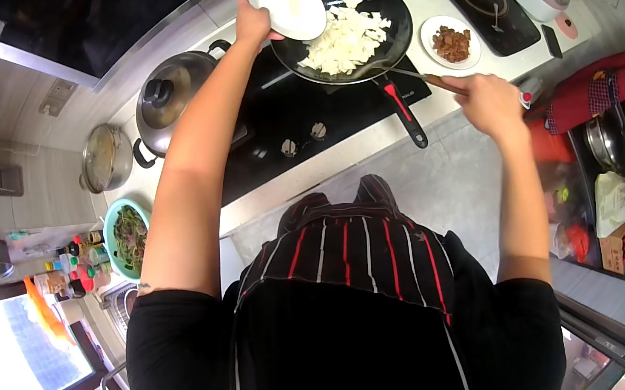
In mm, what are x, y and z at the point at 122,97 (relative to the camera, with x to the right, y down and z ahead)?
(-665, -320, 676)

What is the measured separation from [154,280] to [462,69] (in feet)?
2.826

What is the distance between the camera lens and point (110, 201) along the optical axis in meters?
0.867

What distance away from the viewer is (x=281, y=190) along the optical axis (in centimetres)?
72.0

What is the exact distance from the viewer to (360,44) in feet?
1.949

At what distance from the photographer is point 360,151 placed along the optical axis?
0.672 metres

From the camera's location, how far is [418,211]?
1420mm

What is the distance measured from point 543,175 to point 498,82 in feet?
4.606

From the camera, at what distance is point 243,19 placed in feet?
1.122

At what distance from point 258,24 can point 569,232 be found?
6.186 ft

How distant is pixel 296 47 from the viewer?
608 mm

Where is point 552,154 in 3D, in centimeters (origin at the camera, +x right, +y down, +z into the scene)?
(139.2, -20.7, 101.7)

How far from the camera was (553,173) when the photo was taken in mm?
1059

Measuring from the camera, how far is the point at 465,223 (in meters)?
1.349

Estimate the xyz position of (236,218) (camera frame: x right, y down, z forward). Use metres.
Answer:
(-0.222, 0.070, 0.742)

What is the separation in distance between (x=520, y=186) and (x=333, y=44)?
0.555 metres

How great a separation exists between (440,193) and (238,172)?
1085 mm
